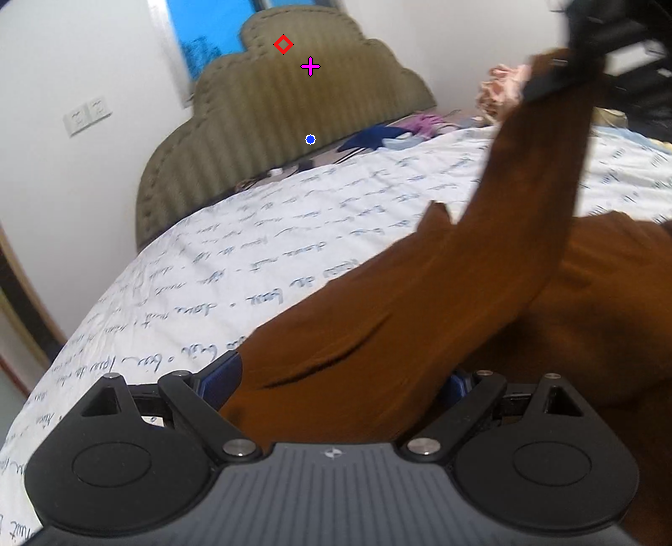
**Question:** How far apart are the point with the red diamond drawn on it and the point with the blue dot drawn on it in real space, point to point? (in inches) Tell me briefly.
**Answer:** I'd say 19.4 inches.

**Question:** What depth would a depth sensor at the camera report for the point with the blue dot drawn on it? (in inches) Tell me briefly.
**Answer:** Somewhere near 52.7 inches.

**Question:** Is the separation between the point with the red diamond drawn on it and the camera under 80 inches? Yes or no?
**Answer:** yes

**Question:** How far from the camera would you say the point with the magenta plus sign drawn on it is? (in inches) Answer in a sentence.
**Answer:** The camera is 49.0 inches from the point with the magenta plus sign drawn on it.

